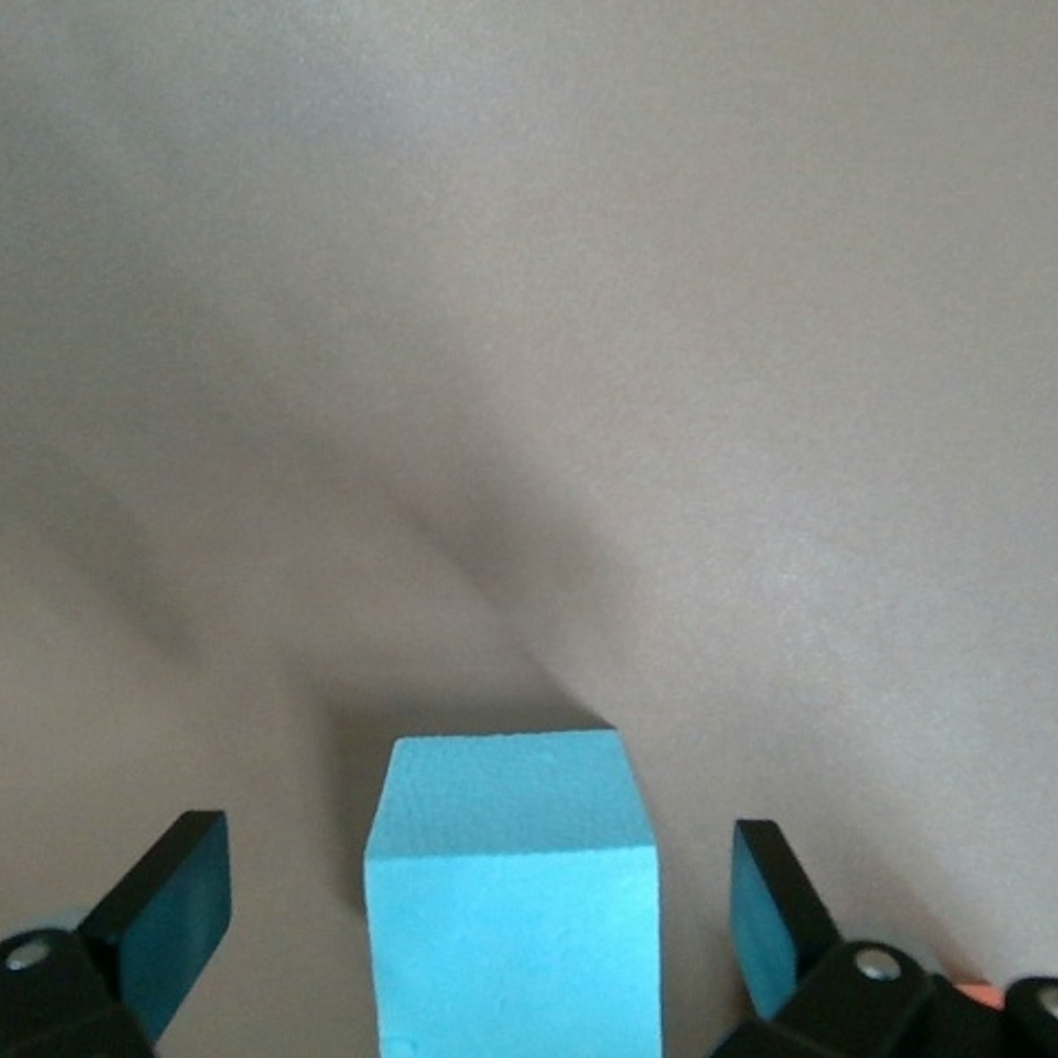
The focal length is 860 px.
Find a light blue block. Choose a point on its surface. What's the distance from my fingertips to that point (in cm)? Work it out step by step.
Where the fingertips would meet: pixel (482, 861), depth ≈ 16.4 cm
Light blue block: pixel (512, 847), depth ≈ 16.3 cm
Ahead = object depth − fingertip depth = 16.3 − 16.4 = -0.1 cm
Right of the fingertips ≈ 0.6 cm
Down from the fingertips ≈ -0.3 cm
Distance = √(ahead² + right² + down²) = √((-0.1)² + 0.6² + (-0.3)²) = 0.7 cm
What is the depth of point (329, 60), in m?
0.191
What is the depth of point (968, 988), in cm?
24.1
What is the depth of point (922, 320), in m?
0.207
